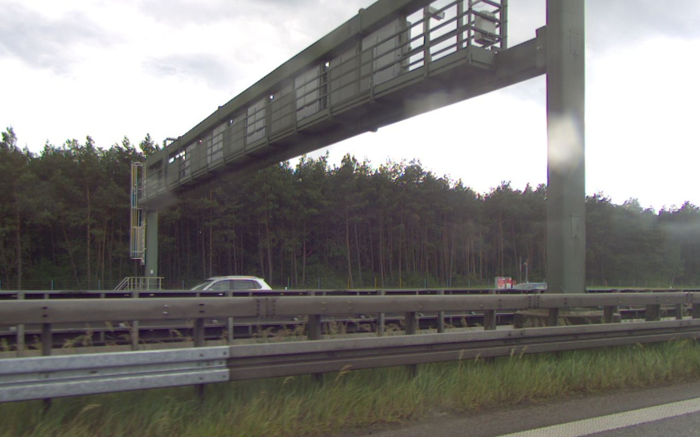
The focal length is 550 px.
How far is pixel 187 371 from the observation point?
456cm

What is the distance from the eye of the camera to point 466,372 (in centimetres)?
631

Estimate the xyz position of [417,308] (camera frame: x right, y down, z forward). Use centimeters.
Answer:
(76, 100, 641)

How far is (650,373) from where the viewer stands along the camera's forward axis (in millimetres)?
7847

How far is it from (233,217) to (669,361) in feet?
179

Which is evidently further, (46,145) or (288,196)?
(288,196)

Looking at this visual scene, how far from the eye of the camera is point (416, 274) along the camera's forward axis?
64982 mm

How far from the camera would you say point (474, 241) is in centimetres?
6690

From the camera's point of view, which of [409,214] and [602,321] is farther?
[409,214]

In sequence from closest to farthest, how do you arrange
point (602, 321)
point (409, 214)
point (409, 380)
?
point (409, 380), point (602, 321), point (409, 214)

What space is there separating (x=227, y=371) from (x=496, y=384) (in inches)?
125

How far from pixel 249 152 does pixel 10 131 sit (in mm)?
32058

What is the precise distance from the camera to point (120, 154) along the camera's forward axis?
46711mm

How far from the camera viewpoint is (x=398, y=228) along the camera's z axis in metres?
62.3

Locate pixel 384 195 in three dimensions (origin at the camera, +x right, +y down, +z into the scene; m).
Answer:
(3.52, -2.28, 59.03)

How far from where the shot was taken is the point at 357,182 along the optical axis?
6038 centimetres

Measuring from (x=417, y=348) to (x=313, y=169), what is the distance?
6152 centimetres

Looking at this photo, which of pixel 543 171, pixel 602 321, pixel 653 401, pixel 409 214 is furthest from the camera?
pixel 409 214

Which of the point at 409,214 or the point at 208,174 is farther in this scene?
the point at 409,214

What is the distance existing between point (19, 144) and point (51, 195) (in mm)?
4433

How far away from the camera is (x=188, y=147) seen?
2367 centimetres

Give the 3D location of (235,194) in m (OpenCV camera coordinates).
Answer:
(-11.03, -2.25, 52.46)

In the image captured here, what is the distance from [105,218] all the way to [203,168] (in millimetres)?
33736
